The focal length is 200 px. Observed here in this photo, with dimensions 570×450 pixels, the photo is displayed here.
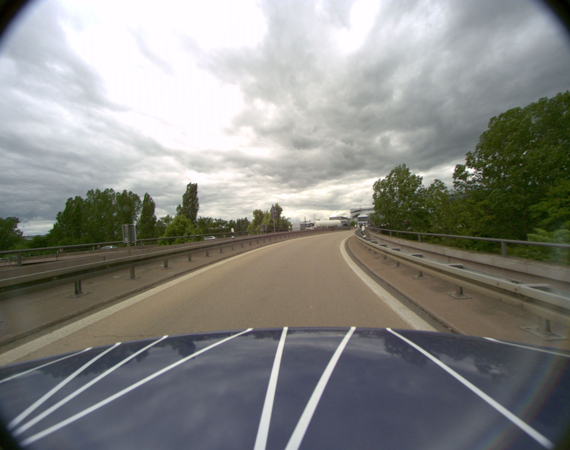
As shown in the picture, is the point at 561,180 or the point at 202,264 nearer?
the point at 202,264

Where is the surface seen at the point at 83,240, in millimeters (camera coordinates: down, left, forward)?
(3955, 60067, 59403)

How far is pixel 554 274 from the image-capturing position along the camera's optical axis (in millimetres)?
16379

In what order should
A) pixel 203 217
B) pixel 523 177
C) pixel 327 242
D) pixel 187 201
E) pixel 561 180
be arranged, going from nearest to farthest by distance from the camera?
pixel 327 242 < pixel 561 180 < pixel 523 177 < pixel 187 201 < pixel 203 217

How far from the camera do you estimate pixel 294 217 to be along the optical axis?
1337 inches

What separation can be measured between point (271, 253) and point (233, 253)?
211 cm

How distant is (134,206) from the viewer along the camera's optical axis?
59.8m

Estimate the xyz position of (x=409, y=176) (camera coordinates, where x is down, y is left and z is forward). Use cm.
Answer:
(-846, -2066, 3361)

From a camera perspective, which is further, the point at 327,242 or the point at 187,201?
the point at 187,201

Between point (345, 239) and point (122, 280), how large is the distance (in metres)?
16.6

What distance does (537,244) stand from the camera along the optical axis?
17885 mm

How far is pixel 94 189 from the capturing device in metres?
69.0

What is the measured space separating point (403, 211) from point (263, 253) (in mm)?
29286

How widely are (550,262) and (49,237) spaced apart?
131 meters

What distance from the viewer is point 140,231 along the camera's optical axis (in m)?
62.1

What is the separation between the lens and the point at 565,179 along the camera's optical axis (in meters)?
21.9

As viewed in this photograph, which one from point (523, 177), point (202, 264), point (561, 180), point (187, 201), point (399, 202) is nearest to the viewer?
point (202, 264)

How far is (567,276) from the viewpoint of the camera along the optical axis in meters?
16.1

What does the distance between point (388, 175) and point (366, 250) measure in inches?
1354

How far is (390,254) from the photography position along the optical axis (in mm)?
5853

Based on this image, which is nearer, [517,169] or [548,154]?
[548,154]

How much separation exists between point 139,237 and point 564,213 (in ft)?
274

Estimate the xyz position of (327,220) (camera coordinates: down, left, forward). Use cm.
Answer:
(-179, -1180, 5657)
